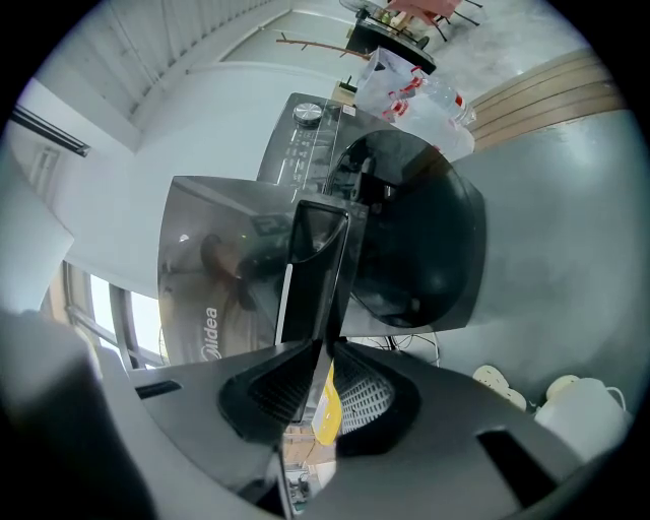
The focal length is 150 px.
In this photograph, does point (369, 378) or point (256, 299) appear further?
point (256, 299)

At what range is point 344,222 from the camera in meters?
0.11

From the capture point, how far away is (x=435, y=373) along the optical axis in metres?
0.05

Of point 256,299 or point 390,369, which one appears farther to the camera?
point 256,299

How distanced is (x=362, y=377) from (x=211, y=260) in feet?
0.42

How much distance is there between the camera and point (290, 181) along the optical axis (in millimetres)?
286

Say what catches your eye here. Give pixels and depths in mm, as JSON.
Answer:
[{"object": "detergent drawer", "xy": [320, 259], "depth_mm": 106}]

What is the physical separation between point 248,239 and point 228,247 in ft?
0.06

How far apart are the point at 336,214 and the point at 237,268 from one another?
8.2cm

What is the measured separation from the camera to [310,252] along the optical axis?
0.11 m

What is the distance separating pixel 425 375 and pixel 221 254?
14.2 cm

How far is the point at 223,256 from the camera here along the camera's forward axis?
102 mm

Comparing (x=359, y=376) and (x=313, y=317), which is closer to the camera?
(x=359, y=376)

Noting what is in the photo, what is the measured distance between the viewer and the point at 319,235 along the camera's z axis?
106 mm

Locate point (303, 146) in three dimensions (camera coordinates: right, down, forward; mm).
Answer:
(-48, -251, 283)

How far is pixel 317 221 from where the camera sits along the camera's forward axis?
10.6 cm

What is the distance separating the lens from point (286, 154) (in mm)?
280

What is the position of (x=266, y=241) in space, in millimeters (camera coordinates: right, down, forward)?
(-42, -16, 104)
